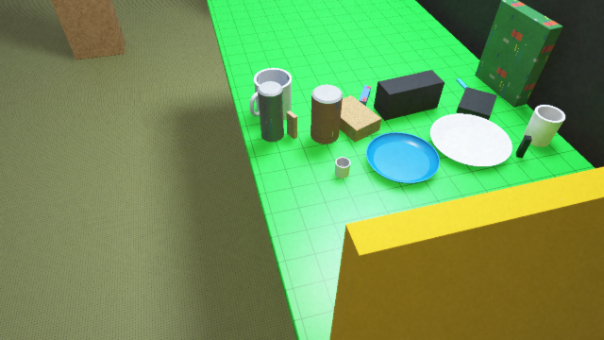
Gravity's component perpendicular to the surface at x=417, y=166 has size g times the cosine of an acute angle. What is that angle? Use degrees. 0
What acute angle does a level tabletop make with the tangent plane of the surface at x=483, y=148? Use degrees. 0
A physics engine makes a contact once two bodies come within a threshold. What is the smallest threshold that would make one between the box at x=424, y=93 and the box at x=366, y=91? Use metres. 0.019
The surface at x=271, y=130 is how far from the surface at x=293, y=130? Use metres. 0.052
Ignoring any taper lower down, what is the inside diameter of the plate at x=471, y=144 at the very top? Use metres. 0.172
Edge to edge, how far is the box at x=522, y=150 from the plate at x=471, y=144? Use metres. 0.013
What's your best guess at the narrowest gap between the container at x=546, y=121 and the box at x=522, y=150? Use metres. 0.046
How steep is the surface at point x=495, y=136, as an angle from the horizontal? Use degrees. 27
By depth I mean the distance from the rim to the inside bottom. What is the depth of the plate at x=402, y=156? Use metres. 0.014
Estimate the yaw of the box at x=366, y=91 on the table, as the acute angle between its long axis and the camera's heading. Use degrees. 16
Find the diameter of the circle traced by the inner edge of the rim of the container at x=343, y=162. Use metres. 0.028
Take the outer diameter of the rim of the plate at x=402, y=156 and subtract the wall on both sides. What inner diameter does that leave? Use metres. 0.153
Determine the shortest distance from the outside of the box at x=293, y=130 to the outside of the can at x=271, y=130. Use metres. 0.007
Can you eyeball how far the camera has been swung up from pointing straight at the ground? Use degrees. 44
